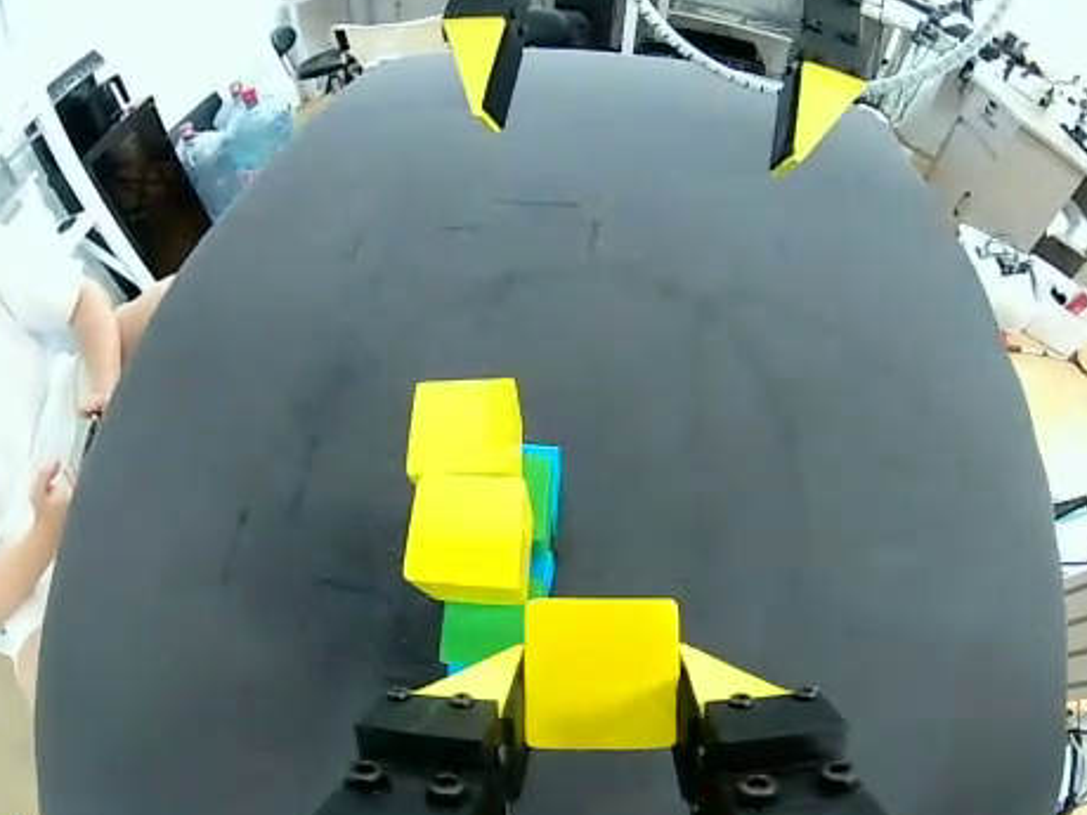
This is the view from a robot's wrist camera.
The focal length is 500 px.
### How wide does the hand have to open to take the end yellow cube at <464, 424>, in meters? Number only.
0.033

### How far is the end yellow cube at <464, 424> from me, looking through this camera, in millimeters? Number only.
139

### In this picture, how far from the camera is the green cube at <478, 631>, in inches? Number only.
5.5

